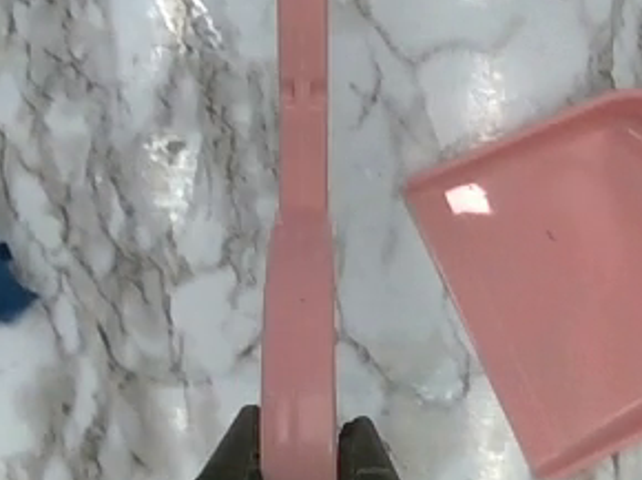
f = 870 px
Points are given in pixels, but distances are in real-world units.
- How far is the point at (246, 160) away from the point at (67, 102)?
- approximately 7.7cm
- Compute the depth of the point at (589, 403) in camera coordinates.
- approximately 37.4cm
- In the actual world, the point at (627, 332) is how far from the point at (98, 49)?
- approximately 25.9cm
- Say the depth of the point at (348, 3).
- approximately 38.7cm
- If I'm looking through this camera, how far away is the point at (98, 49)?
- approximately 37.4cm
